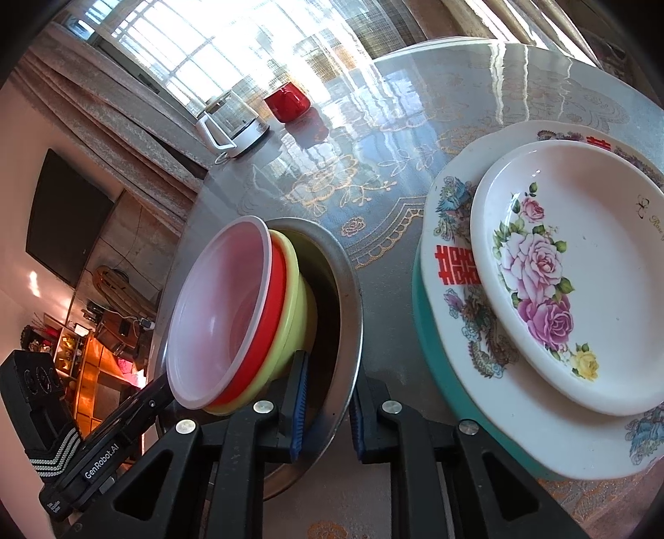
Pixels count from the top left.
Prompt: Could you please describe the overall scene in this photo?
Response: A black gripper is held over a shiny, patterned table set with stacked colourful bowls in a metal basin and a pile of decorated plates. A red mug and a clear container with a white handle sit further back near a bright, curtained window. A dark wall-mounted screen and some wooden furniture can be seen in the room beyond.

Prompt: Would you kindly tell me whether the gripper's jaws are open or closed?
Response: The gripper's jaws are open.

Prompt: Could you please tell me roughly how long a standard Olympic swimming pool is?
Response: About 50 metres.

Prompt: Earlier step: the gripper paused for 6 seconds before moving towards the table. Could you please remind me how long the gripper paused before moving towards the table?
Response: The gripper paused for 6 seconds.

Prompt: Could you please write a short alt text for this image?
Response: A black gripper reaches towards colourful bowls and floral dishes on a glossy table.

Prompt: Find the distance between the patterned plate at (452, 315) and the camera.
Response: About 9 cm.

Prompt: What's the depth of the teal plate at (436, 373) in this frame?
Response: About 10 cm.

